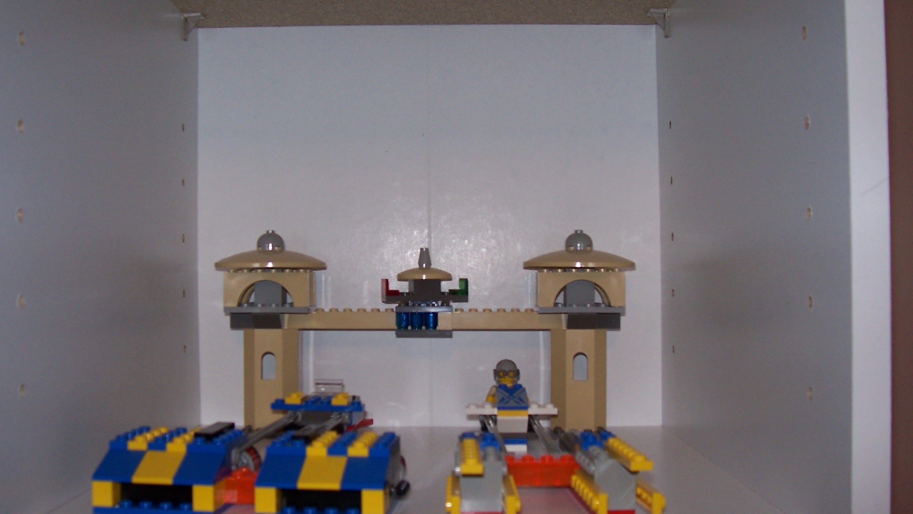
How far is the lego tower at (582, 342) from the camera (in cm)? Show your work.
Endpoints: (567, 237), (604, 425)
Real size: about 10.9 cm
Size in the image = sqrt((604 - 567)^2 + (425 - 237)^2) = 192 px
Focal length: about 990 px
Distance from the camera = focal length * real size / size in the image = 990 * 10.9 / 192 = 56.2 cm
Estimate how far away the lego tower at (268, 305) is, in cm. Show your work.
Endpoints: (273, 231), (254, 426)
Real size: about 11.2 cm
Size in the image = sqrt((273 - 254)^2 + (426 - 231)^2) = 196 px
Distance from the camera = focal length * real size / size in the image = 990 * 11.2 / 196 = 56.6 cm
